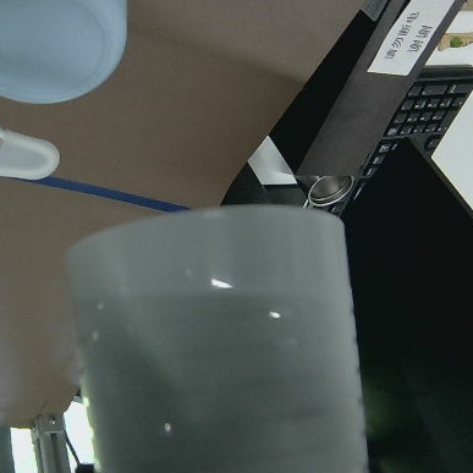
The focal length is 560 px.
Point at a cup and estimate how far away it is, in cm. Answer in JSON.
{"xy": [218, 351], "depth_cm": 10.5}
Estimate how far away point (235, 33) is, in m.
0.40
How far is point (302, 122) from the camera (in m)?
0.56
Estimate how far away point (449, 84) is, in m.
0.64
